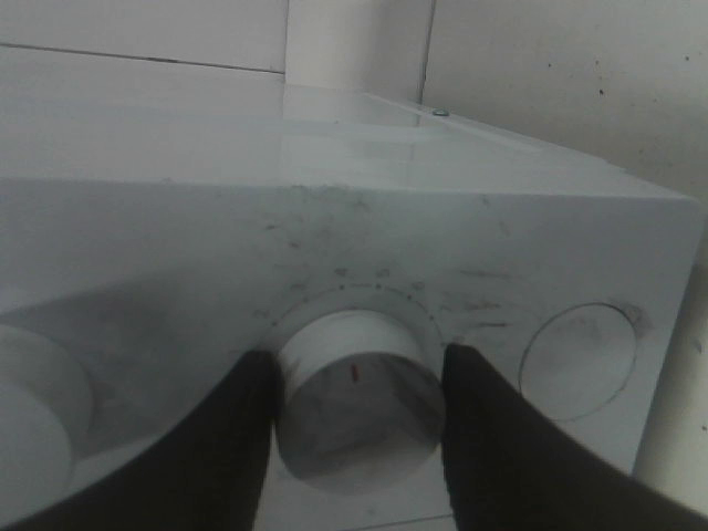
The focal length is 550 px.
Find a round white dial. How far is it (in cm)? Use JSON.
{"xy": [358, 403], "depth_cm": 11.2}
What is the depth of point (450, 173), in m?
0.143
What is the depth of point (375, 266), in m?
0.124
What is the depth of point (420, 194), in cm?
12.2
